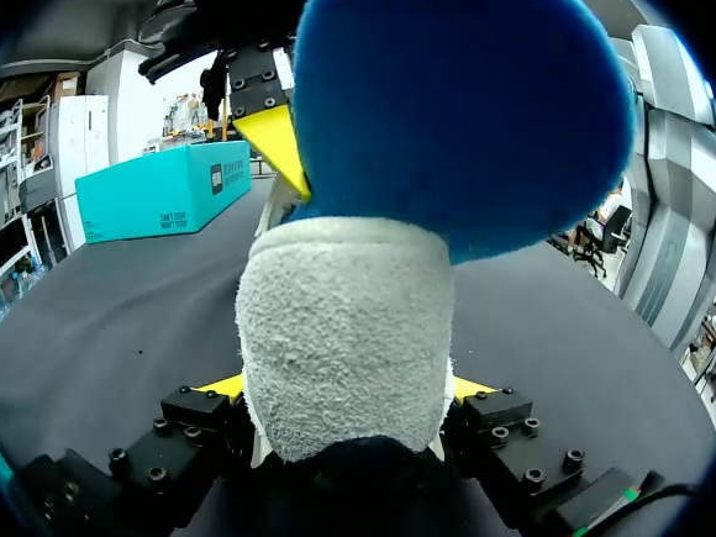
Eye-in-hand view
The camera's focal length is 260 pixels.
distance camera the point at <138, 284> Estimated at 8.4 inches.
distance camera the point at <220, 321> Estimated at 7.2 inches.
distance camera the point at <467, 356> Estimated at 6.7 inches.
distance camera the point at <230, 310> Estimated at 7.8 inches.
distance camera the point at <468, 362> Estimated at 6.5 inches.
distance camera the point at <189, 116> Estimated at 92.6 inches.
